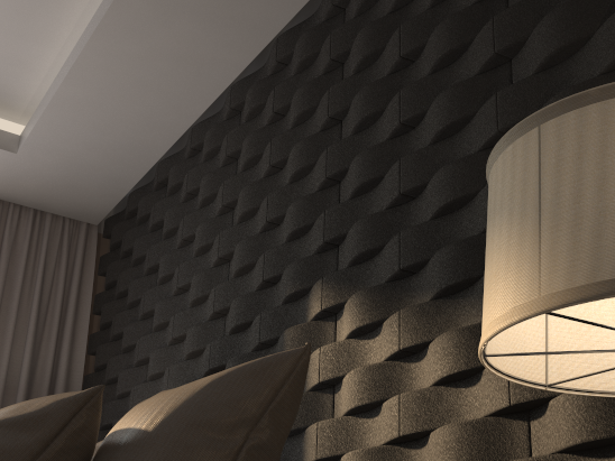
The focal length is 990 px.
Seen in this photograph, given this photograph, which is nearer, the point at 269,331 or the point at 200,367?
the point at 269,331

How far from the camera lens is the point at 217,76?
3.74 meters

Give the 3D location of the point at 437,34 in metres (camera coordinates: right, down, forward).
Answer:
(0.33, -0.49, 2.44)

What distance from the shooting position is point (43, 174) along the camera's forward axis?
4.63 m

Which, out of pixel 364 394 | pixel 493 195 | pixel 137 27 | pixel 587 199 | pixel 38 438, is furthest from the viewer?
pixel 137 27

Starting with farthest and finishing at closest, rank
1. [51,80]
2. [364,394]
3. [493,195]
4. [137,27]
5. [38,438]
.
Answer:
[51,80] > [137,27] > [364,394] > [38,438] > [493,195]

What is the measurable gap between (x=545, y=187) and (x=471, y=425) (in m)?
1.12

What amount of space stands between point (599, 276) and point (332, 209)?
190 cm

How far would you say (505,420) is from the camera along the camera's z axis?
6.40ft

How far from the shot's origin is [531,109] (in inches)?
80.8

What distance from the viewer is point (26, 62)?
406cm

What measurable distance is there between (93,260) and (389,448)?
3120 mm

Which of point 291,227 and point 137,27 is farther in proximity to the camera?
point 137,27

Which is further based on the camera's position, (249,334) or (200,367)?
(200,367)

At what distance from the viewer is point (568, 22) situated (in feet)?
6.45

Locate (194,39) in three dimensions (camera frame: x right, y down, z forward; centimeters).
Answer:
(-39, -67, 350)

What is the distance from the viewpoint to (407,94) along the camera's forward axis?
8.27ft

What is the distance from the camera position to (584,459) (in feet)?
5.69

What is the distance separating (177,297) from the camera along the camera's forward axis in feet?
12.8

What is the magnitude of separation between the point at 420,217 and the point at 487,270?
1.35 m

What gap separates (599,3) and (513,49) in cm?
28

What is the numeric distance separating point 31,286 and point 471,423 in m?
3.39

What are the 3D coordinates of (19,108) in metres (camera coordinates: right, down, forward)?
(-1.25, -0.54, 4.43)
